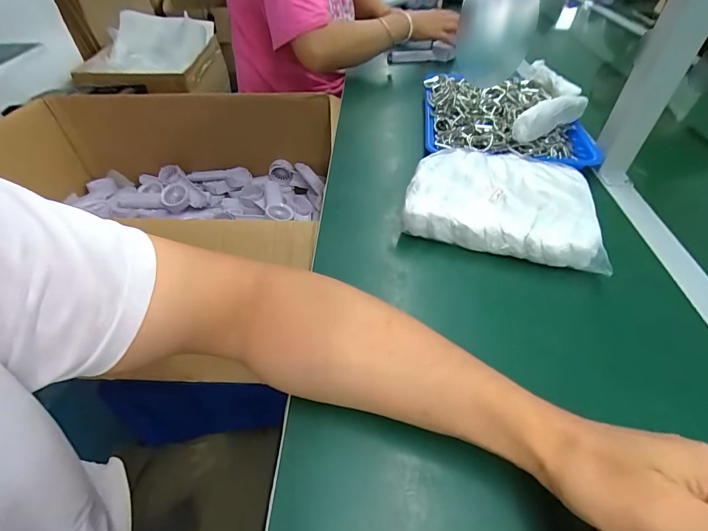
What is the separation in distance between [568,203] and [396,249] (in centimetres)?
20.6

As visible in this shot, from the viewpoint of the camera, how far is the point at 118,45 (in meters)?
1.633

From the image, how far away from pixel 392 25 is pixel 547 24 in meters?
2.106

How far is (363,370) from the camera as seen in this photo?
10.36 inches

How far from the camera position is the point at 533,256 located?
40.2 centimetres

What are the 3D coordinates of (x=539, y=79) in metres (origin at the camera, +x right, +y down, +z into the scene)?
(0.328, -0.329, 0.652)

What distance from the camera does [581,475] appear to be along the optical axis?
0.656 ft

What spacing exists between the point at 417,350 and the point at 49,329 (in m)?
0.232

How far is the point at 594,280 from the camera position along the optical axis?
1.308ft

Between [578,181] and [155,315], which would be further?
[578,181]

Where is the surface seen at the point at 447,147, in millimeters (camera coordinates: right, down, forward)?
(137, -174, 542)

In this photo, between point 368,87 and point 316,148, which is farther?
point 316,148

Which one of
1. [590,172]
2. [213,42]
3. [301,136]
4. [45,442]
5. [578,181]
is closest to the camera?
[45,442]

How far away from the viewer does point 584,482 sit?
198mm

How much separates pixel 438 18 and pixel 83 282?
33.44 inches

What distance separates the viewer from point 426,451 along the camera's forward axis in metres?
0.271

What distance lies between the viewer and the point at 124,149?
932 millimetres

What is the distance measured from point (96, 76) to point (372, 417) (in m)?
1.666

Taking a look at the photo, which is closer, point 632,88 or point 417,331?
point 417,331

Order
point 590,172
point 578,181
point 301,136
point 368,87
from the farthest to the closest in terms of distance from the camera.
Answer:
point 301,136 > point 368,87 > point 590,172 > point 578,181

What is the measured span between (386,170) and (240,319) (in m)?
0.349

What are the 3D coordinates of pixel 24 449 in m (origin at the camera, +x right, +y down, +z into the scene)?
(-0.199, 0.111, 0.222)

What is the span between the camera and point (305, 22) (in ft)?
2.574
